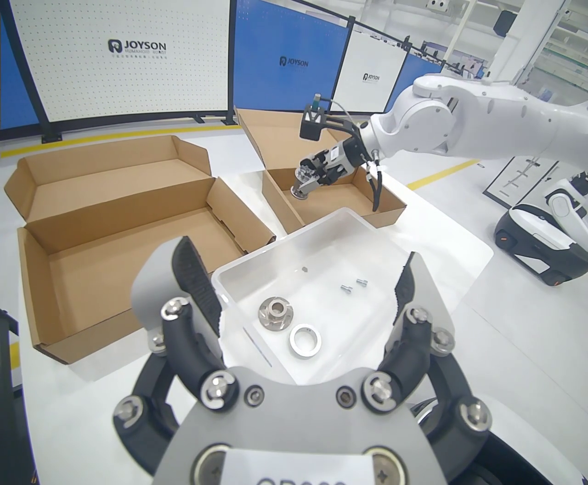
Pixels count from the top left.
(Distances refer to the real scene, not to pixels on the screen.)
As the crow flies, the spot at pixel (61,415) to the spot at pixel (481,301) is 1.7 metres.
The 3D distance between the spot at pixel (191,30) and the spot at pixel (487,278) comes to 2.5 metres.
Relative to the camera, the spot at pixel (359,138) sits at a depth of 0.4 metres.
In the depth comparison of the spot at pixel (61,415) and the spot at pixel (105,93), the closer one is the spot at pixel (61,415).
